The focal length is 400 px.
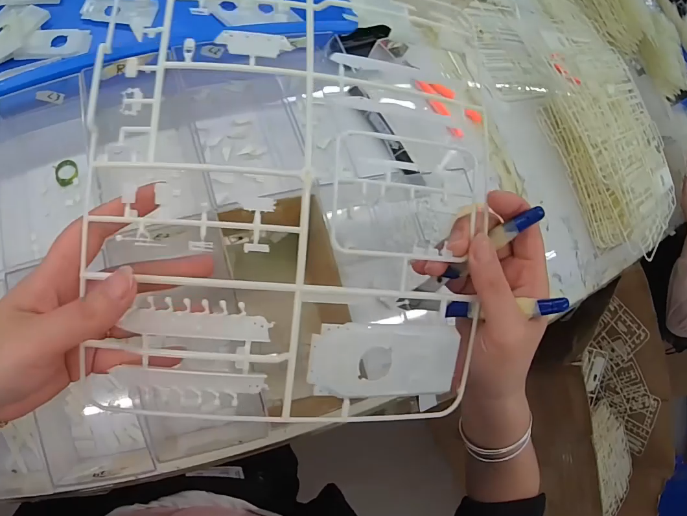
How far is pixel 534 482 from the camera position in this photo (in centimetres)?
32.3

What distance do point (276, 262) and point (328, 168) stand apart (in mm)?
126

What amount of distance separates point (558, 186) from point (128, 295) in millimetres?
654

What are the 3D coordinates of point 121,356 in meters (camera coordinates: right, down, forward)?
(-0.125, 0.057, 0.199)

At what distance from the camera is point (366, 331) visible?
0.22 meters

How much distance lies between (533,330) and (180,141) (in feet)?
1.18

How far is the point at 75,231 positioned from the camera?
0.17m

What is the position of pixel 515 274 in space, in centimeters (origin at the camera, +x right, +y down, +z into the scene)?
(11.6, 0.9, 24.7)

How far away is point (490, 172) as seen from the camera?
0.53 meters

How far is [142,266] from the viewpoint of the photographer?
7.87 inches

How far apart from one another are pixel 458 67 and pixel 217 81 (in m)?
0.38

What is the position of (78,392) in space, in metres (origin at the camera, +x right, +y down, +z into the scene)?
(-0.225, 0.119, 0.277)

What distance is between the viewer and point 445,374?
0.24 m

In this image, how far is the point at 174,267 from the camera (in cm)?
21.2

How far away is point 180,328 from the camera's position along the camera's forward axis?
18.9cm

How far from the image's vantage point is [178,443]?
30.9 centimetres
